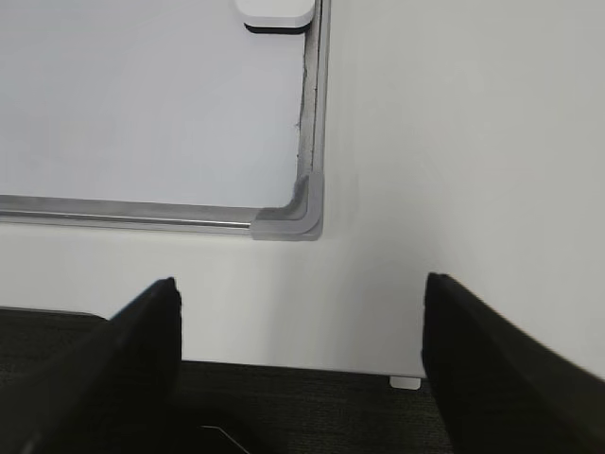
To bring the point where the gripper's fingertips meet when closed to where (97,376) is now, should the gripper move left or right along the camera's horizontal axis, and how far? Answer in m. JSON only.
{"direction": "left", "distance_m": 0.032}

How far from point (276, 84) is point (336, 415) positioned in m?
0.775

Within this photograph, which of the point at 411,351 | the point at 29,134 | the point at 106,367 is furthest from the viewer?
the point at 29,134

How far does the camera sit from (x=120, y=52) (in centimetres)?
38.2

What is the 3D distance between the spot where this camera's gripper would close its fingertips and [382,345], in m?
0.199

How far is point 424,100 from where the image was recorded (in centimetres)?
36.4

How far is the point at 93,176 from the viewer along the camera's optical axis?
0.344 meters

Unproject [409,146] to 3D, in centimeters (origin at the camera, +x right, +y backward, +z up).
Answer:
(7.9, -35.1, 4.8)

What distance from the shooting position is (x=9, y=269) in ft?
1.070

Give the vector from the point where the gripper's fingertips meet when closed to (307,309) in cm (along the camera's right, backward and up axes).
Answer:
(0.3, -19.1, -4.2)

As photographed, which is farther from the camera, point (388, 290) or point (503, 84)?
point (503, 84)

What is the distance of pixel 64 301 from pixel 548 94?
386mm

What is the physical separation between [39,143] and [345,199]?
0.236 m

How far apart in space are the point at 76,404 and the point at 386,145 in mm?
310

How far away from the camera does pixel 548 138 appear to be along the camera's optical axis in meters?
0.350

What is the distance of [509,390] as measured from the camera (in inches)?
3.06

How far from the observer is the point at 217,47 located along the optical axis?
380 mm

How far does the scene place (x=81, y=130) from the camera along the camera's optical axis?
1.174ft

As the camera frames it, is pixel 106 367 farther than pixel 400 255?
No

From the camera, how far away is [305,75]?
0.364 m

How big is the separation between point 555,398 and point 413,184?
278 mm

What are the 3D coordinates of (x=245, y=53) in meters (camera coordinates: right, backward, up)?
(-0.048, -0.376, 0.126)

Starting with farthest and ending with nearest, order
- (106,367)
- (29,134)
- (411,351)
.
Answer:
(29,134) > (411,351) > (106,367)

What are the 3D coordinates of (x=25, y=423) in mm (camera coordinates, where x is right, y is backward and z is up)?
(-37, -62, -28)

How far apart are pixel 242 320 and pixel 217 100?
169 mm

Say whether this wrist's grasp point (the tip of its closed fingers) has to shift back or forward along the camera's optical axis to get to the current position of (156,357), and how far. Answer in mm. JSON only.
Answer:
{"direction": "back", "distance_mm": 21}
